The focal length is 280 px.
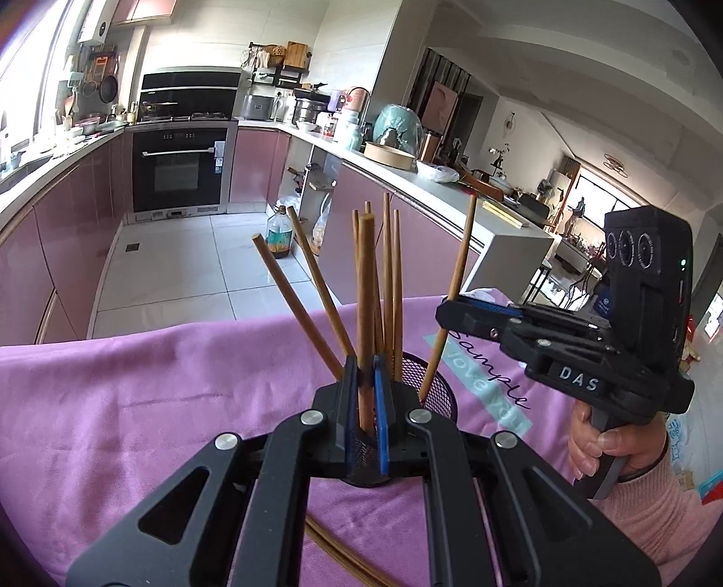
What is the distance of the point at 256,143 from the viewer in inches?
70.84

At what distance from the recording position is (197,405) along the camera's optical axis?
0.216m

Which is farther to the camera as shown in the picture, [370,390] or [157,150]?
[157,150]

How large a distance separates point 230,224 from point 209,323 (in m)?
1.938

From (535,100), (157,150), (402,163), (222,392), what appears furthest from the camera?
(535,100)

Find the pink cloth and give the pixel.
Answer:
(136, 407)

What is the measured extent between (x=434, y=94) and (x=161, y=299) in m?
3.582

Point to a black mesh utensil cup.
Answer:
(429, 389)

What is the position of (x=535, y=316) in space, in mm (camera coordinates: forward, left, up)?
(172, -124, -18)

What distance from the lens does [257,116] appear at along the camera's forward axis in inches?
67.99

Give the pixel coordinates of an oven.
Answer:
(181, 172)

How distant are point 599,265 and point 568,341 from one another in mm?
4681

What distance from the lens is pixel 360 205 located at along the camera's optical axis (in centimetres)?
113.3

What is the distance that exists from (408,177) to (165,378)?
3.111ft

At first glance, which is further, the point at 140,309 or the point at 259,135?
the point at 259,135

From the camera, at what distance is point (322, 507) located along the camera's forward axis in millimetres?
179

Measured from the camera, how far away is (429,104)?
2852 mm

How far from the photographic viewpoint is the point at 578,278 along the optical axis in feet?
11.281

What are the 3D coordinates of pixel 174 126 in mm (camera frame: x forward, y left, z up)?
(1352, 1329, 1159)

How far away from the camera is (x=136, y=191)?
1447 mm
